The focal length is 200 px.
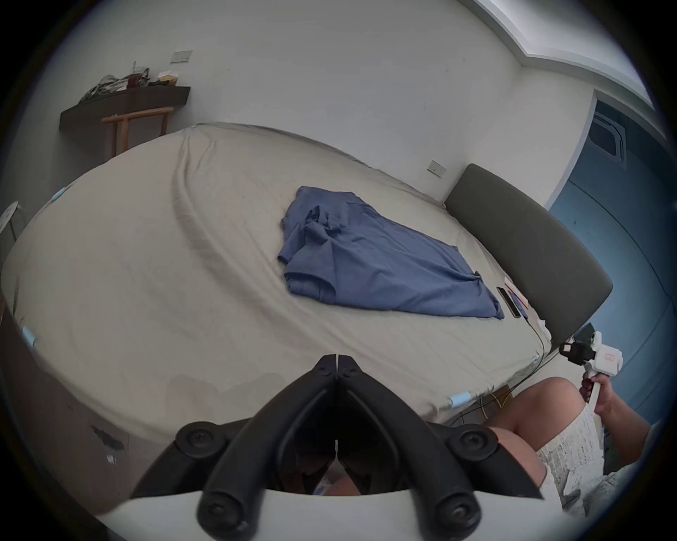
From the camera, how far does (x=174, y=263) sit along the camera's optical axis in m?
0.200

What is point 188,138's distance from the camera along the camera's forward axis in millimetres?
533

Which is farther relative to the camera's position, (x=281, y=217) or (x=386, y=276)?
(x=281, y=217)

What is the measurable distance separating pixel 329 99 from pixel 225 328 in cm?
144.5

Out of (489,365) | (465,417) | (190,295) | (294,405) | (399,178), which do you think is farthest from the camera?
(399,178)

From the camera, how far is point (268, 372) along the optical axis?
17.0cm

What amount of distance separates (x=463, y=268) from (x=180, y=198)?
796mm

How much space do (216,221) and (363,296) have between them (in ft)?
0.870

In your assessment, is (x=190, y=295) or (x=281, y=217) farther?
(x=281, y=217)

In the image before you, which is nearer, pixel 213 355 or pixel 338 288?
pixel 213 355

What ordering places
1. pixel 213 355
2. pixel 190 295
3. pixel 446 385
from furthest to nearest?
1. pixel 446 385
2. pixel 190 295
3. pixel 213 355

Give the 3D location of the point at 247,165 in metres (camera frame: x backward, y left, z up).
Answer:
(-0.503, 0.270, 0.315)

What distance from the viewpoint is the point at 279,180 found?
0.506m

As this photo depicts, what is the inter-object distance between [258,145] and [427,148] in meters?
1.273

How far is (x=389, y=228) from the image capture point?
0.531 m

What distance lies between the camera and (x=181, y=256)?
211 millimetres

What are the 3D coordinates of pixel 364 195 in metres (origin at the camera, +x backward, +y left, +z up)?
(-0.704, -0.096, 0.281)

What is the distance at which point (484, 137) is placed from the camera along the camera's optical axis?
3.906 feet

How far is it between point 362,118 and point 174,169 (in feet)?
4.113

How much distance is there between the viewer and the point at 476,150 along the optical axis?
1280 mm

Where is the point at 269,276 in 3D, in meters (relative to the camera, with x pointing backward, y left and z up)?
(-0.256, 0.092, -0.007)

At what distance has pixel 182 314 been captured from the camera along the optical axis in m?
0.166

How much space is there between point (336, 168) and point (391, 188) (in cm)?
34.1
